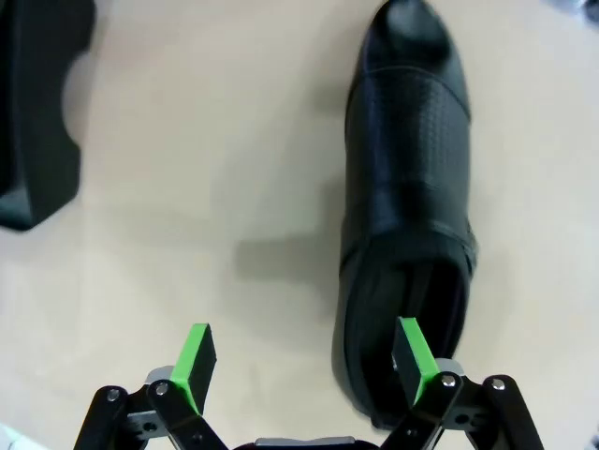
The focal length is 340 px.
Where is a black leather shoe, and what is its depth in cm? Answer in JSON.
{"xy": [408, 253], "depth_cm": 15.3}
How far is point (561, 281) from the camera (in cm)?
25.0
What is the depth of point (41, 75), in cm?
16.4
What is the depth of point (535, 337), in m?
0.262
